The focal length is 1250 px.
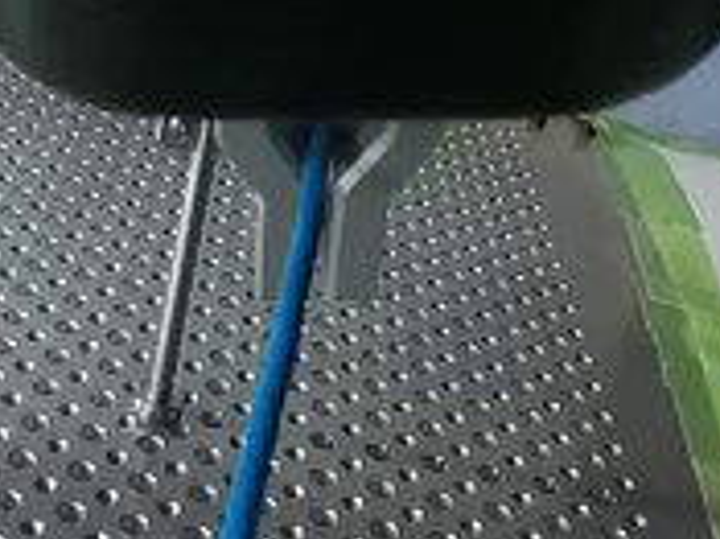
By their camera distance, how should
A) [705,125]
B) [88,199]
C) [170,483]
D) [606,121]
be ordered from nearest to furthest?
[170,483] → [88,199] → [606,121] → [705,125]

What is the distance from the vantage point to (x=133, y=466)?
0.407 m

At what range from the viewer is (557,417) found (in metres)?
0.494

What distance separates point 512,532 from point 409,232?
20.6 cm

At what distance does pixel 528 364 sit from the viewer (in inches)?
20.51

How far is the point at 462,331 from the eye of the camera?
532mm

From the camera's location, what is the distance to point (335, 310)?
520 millimetres

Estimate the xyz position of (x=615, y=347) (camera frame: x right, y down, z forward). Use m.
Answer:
(0.108, 0.033, 0.552)

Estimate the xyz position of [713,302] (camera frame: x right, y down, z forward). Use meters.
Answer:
(0.165, 0.015, 0.613)

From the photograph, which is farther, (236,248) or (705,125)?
(705,125)

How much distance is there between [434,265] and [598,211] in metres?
0.134

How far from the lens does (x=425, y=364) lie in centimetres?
50.5

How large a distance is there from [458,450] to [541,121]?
1.158 feet

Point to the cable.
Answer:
(261, 438)

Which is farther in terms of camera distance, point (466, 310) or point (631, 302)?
point (631, 302)

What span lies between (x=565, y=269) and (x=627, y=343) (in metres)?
0.060

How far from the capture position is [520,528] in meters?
0.429

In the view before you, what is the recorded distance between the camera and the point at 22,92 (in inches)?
25.22

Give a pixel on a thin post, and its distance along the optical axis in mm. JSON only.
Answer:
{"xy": [178, 294], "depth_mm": 410}
